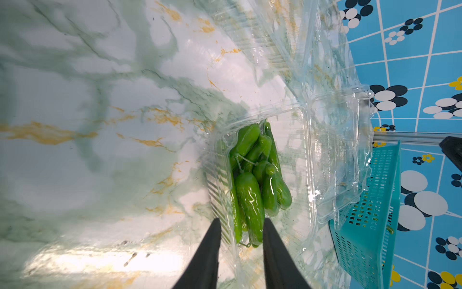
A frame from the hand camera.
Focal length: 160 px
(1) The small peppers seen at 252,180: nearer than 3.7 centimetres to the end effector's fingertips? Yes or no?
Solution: no
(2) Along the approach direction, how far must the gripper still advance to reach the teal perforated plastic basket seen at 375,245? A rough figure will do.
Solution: 12 centimetres
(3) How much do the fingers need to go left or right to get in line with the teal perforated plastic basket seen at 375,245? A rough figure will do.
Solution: right by 26 centimetres
